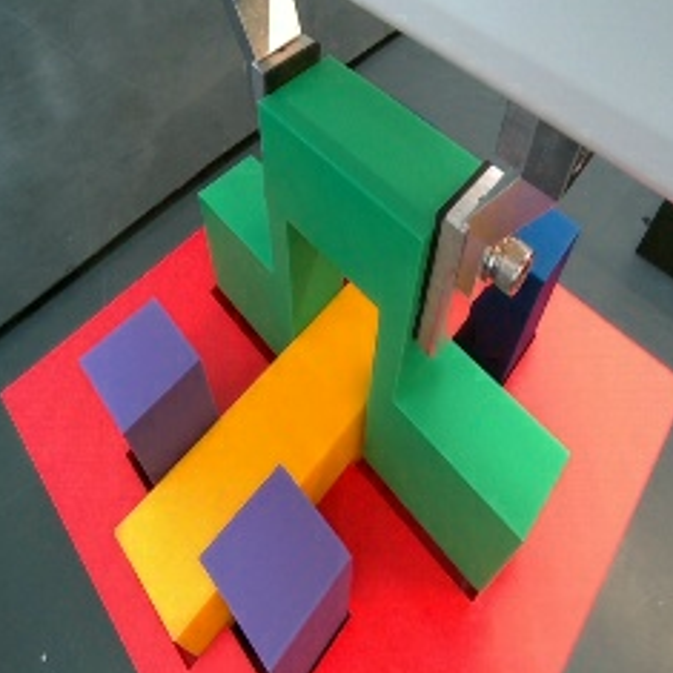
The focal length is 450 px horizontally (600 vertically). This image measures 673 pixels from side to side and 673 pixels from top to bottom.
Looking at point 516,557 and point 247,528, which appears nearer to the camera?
point 247,528

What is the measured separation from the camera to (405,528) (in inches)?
7.01

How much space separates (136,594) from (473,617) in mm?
125

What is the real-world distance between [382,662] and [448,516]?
45 millimetres

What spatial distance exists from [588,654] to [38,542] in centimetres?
27.1

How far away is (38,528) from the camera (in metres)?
0.230

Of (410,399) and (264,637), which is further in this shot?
(410,399)

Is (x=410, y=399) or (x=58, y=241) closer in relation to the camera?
(x=410, y=399)

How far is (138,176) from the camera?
32.4cm

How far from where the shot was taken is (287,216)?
0.157 m

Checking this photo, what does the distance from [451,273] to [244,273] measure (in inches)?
4.55

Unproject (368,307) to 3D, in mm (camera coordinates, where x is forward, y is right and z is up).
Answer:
(193, 13, 9)

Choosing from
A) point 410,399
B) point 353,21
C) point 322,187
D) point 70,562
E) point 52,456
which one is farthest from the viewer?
point 353,21

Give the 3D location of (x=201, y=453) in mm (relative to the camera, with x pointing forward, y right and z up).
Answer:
(161, -49, -32)

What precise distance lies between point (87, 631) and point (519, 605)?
0.193m

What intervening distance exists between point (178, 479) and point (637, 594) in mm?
217

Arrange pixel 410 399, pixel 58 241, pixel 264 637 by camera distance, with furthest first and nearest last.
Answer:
pixel 58 241
pixel 410 399
pixel 264 637

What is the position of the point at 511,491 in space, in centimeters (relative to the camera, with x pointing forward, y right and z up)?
(14.4, 5.6, -3.7)

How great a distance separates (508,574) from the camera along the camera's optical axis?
0.170 m

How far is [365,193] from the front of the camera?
0.397 ft

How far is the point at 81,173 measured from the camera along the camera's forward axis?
0.993 feet

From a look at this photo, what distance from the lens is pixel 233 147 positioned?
1.230ft

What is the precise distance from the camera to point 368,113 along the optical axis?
0.138 meters
